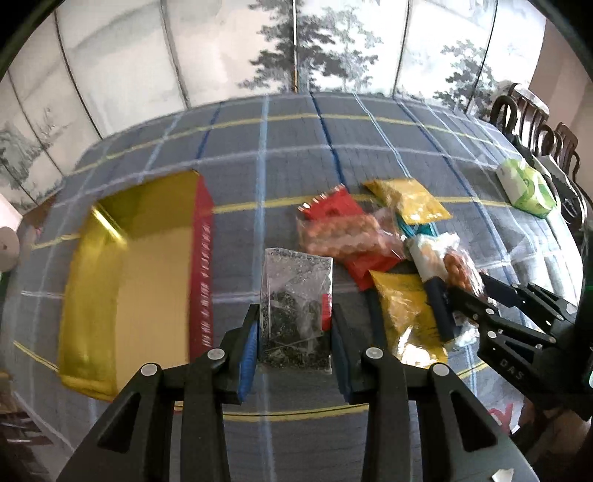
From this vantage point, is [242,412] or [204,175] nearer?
[242,412]

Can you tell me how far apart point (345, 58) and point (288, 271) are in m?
1.01

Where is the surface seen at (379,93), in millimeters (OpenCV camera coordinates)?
(404, -764, 849)

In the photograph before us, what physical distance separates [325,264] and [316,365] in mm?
50

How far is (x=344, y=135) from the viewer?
33.5 centimetres

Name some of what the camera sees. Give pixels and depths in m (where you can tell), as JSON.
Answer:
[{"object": "gold-and-red toffee tin", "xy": [148, 281], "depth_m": 0.215}, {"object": "clear packet", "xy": [296, 299]}]

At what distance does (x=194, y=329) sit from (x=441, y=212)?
26.5 centimetres

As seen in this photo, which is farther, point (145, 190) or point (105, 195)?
point (105, 195)

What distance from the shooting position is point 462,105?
2.697 ft

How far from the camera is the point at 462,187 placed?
0.28 meters

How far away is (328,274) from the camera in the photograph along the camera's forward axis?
0.11 meters

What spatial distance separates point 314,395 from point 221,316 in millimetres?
108

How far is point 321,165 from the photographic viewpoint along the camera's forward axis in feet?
0.97

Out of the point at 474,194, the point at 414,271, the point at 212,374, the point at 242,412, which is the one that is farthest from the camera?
the point at 474,194

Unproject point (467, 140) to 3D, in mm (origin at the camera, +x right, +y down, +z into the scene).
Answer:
(395, -257, 366)

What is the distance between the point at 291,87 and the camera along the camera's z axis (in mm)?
778

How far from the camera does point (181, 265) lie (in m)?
0.22

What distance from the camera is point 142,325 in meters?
0.19
